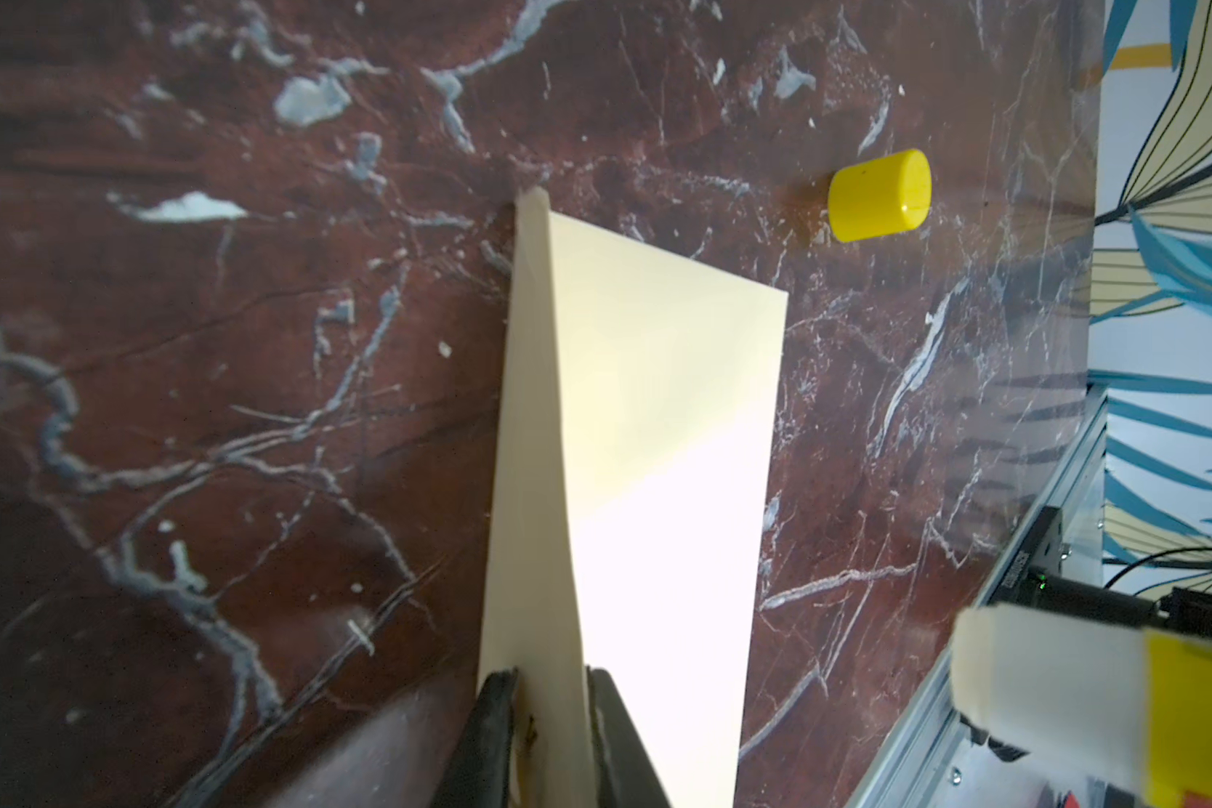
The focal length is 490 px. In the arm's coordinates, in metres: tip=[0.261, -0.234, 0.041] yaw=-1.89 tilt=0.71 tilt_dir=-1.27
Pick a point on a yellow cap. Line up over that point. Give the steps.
Yellow cap: at (879, 192)
Going straight down, the gripper lands at: (494, 642)
Offset right in the image ≈ 0.145 m
Offset up in the image ≈ 0.116 m
Image right, in the arm's axes = (cos(yaw), sin(yaw)) = (cos(-1.89), sin(-1.89)) = (-0.314, -0.949)
Image up, in the arm's axes = (-sin(yaw), cos(yaw)) = (0.949, -0.314)
Move = offset right * image right + offset up * image up = 0.145 * (-0.314, -0.949) + 0.116 * (0.949, -0.314) = (0.065, -0.174) m
Goal = tip + move = (0.261, -0.234) + (0.065, -0.174) = (0.326, -0.408) m
Distance to move = sqrt(0.065^2 + (-0.174)^2) = 0.186 m
Lined up to begin with (within 0.02 m)? 0.186 >= 0.02, so no
